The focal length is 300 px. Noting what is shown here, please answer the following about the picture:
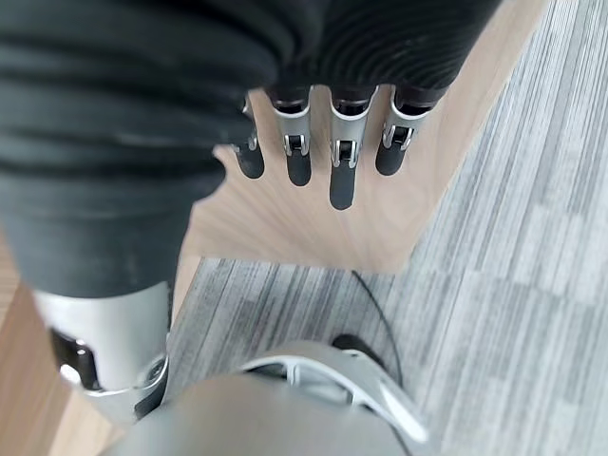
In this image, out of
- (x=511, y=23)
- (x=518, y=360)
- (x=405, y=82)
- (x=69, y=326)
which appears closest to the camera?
(x=69, y=326)

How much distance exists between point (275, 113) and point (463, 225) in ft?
1.767

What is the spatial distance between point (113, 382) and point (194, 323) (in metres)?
0.577

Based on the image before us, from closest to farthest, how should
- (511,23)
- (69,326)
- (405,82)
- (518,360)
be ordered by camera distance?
(69,326), (405,82), (511,23), (518,360)

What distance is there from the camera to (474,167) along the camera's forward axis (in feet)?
1.860

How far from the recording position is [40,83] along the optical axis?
1.56 inches

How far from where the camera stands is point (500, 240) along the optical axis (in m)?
0.533

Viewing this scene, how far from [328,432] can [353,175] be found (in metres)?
0.122

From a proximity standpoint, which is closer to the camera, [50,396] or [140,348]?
[140,348]

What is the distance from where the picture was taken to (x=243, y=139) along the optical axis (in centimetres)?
7.0

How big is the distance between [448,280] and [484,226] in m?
0.119

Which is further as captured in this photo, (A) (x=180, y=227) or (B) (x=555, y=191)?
(B) (x=555, y=191)

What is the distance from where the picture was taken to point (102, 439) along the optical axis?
1.760 ft

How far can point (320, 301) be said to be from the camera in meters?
0.568

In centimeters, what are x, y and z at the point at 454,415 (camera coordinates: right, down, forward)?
(27.0, 28.4, 49.1)

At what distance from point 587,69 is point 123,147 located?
0.860m

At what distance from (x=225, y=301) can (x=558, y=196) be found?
64.5 cm

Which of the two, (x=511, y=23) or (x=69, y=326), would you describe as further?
(x=511, y=23)

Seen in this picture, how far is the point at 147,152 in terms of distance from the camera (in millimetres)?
49

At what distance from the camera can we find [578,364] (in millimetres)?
473

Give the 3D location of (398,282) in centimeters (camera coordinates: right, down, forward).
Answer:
(19.9, 7.3, 54.9)

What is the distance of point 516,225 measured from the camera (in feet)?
1.749

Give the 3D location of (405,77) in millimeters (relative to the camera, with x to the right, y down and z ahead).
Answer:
(29, -42, 75)
